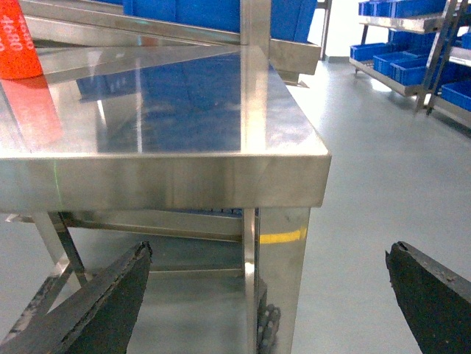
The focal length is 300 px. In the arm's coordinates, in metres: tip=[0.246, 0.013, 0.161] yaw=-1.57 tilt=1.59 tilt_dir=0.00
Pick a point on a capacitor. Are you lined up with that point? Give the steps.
Capacitor: pixel (16, 48)
Where the gripper would land if it went straight down: (265, 263)
Offset right in the picture ≈ -0.281 m
Offset up in the picture ≈ 0.303 m
Picture right, in the arm's axes = (cos(yaw), sin(yaw)) = (cos(-1.57), sin(-1.57)) = (0.001, -1.000)
Picture up, in the arm's axes = (-sin(yaw), cos(yaw)) = (1.000, 0.001)
Move = offset right · picture right + offset up · picture up = -0.281 · (0.001, -1.000) + 0.303 · (1.000, 0.001) = (0.303, 0.281) m
New position = tip + move = (0.246, 0.013) + (0.303, 0.281) = (0.549, 0.294) m
Length of the move = √(0.303² + 0.281²) = 0.413 m
Lined up (within 0.02 m)? 0.413 ≥ 0.02, so no
